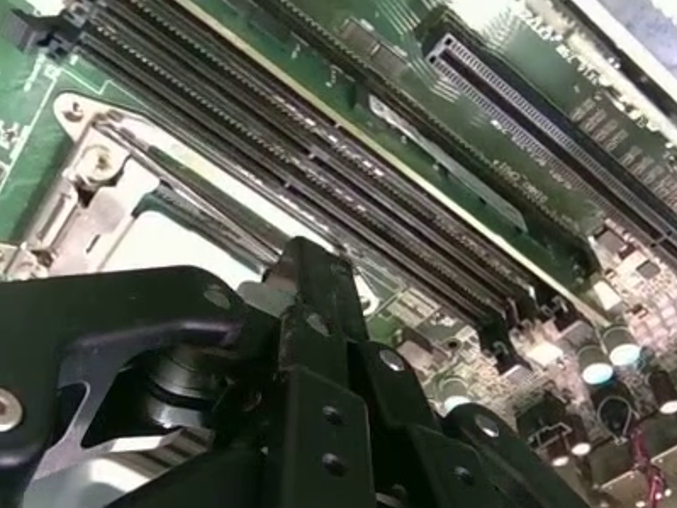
depth of the point at [209, 41]
Roughly is fine.
0.15 meters

What is the depth value of the point at [520, 46]? Roughly is fine.
0.16 meters

How much distance lies between the point at [535, 383] and the point at [572, 104], point to point? Roughly is fine.
0.09 meters

which is deeper the point at [535, 383] or the point at [43, 221]
the point at [535, 383]

Check whether the distance from the camera to the point at [576, 62] exceeds 0.29 meters. (yes/no)
no

Is the gap between the camera and the point at [302, 46] smaller than 0.3 meters? (yes/no)
yes

The point at [572, 104] closer than 0.2 meters to the lens? (yes/no)
yes

How far is the point at [209, 41] away from the point at [302, 46]? Roughly is fine.
0.02 meters

